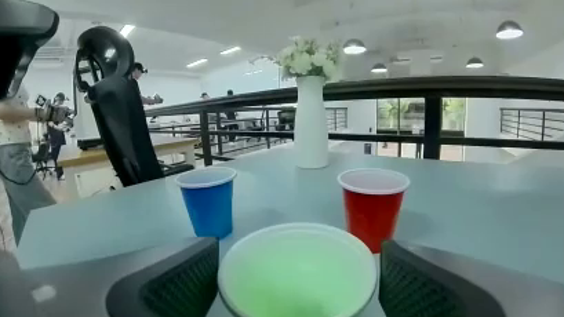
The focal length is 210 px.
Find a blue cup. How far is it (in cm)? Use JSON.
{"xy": [207, 203], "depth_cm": 21.2}
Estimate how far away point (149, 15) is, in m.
2.150
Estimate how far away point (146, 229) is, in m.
0.254
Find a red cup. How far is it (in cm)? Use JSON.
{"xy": [371, 206], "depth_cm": 18.8}
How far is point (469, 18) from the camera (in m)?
3.662
